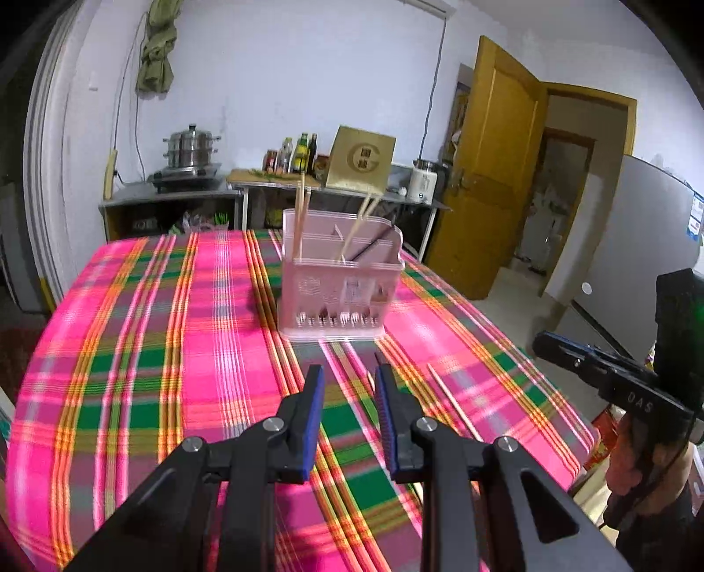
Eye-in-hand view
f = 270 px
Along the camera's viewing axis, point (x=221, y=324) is 0.333 meters out.
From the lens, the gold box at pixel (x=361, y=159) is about 1.138 meters away.
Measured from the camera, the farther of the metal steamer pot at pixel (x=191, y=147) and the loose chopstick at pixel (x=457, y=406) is the metal steamer pot.
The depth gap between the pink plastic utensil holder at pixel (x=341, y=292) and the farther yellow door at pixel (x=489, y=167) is 1.094 meters.
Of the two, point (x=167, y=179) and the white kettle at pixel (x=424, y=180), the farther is the white kettle at pixel (x=424, y=180).
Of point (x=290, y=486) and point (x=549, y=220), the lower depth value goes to point (x=290, y=486).
